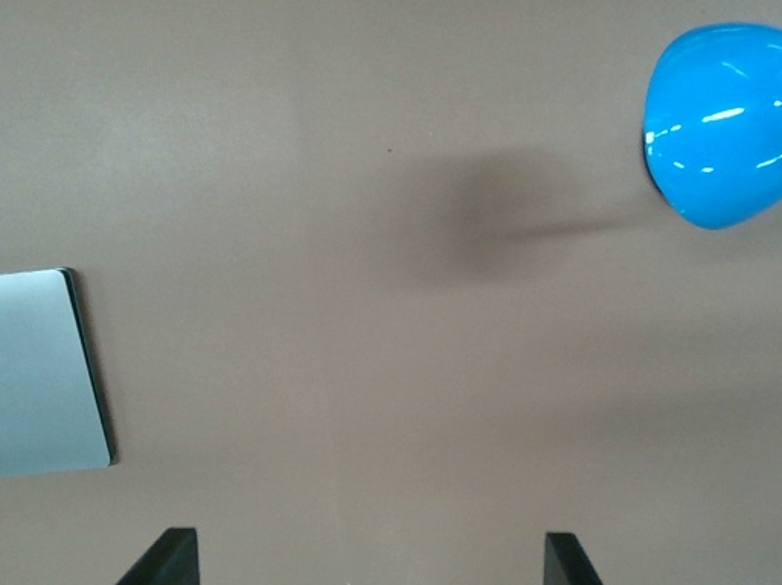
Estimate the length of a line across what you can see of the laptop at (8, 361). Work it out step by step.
Actual size ≈ 21.1 cm
Edge pixels: (0, 275), (19, 474)
Size in the image = √((19 − 0)² + (474 − 275)²) = 200 px
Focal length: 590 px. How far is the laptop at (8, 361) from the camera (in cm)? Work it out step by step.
Depth = focal length × actual size ÷ size in the image = 590 × 21.1 ÷ 200 = 62.2 cm
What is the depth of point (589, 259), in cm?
57.6
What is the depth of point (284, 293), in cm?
58.6
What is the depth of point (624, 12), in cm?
53.2
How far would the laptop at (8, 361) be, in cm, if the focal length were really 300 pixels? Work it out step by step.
Depth = focal length × actual size ÷ size in the image = 300 × 21.1 ÷ 200 = 31.6 cm
